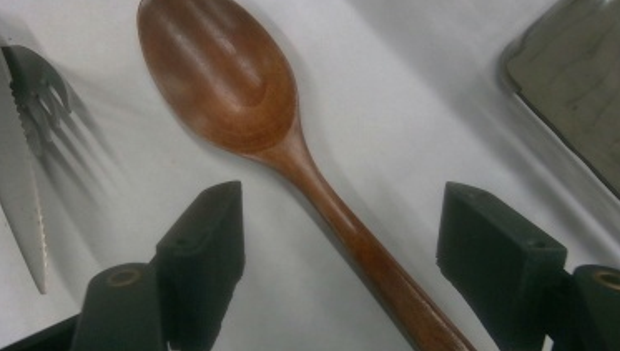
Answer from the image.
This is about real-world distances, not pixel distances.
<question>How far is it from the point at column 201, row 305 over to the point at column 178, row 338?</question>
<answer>About 0.8 cm, straight-line.</answer>
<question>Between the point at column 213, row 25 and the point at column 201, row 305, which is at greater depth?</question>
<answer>The point at column 213, row 25 is further away.</answer>
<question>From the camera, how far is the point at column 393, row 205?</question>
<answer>About 12.9 cm from the camera.</answer>
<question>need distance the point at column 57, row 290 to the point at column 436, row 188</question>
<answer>Around 14.2 cm.</answer>
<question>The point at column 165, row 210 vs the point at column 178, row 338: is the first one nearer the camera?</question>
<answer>No</answer>
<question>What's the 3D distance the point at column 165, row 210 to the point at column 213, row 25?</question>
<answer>Roughly 6.6 cm.</answer>
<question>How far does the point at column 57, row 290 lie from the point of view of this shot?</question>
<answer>Around 12.9 cm.</answer>
